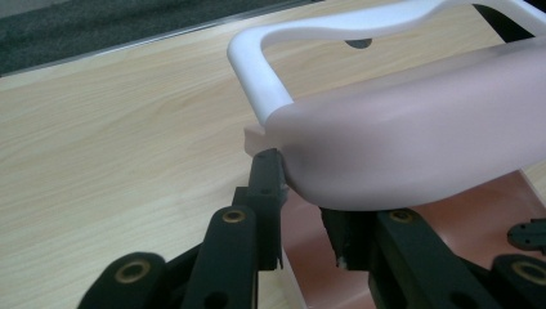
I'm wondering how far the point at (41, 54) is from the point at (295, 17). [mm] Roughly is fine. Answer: 1158 millimeters
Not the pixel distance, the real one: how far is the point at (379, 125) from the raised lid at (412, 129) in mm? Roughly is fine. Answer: 8 millimeters
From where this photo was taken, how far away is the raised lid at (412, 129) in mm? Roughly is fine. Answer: 66 millimeters
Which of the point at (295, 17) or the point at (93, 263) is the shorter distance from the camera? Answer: The point at (93, 263)
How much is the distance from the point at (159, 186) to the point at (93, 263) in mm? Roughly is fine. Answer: 100 millimeters
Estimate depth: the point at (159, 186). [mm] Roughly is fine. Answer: 322 millimeters
